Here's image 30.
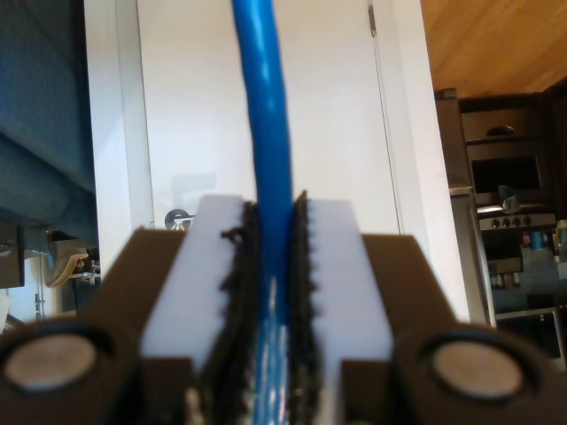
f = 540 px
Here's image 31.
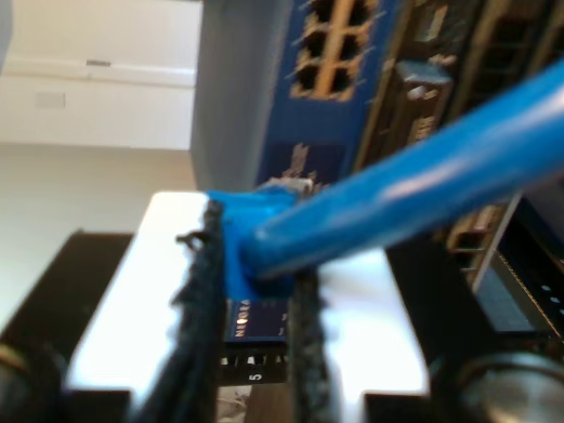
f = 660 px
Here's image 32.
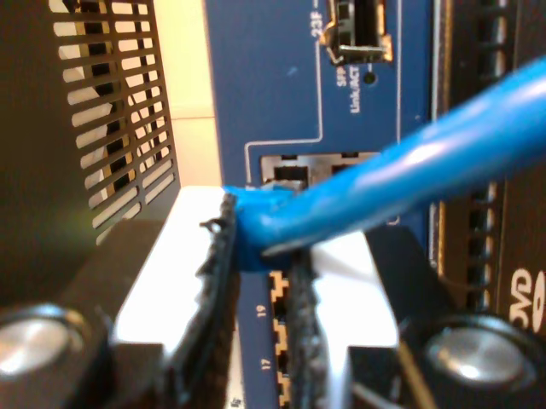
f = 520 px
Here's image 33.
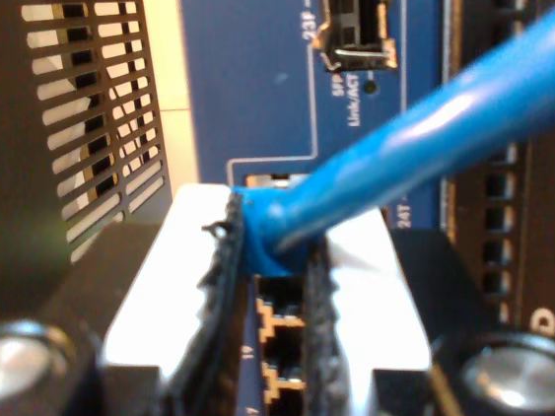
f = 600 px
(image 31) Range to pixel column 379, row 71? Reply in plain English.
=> From the look of it, pixel column 379, row 71 is 1.0 feet from the camera.
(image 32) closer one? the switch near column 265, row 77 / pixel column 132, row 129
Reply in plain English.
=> Of the switch near column 265, row 77 and pixel column 132, row 129, the camera is closer to the switch near column 265, row 77.
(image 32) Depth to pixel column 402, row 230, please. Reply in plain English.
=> The camera sees pixel column 402, row 230 at a depth of 0.3 feet.
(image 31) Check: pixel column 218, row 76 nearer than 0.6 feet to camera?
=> No.
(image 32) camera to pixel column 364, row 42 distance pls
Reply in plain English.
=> The scene depth at pixel column 364, row 42 is 0.3 feet.
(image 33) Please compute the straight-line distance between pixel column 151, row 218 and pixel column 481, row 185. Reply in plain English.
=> As the crow flies, pixel column 151, row 218 to pixel column 481, row 185 is 1.4 feet.
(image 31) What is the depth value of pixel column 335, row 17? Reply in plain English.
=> From the look of it, pixel column 335, row 17 is 0.9 feet from the camera.
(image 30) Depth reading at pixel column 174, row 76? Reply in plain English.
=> Looking through the camera, pixel column 174, row 76 is about 5.2 feet away.
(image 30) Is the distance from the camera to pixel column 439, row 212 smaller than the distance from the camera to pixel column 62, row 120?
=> No.
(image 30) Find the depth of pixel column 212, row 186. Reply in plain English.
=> The depth of pixel column 212, row 186 is 5.1 feet.
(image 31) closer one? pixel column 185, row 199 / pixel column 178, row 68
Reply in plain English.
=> The nearer to the camera, of pixel column 185, row 199 and pixel column 178, row 68, is pixel column 185, row 199.
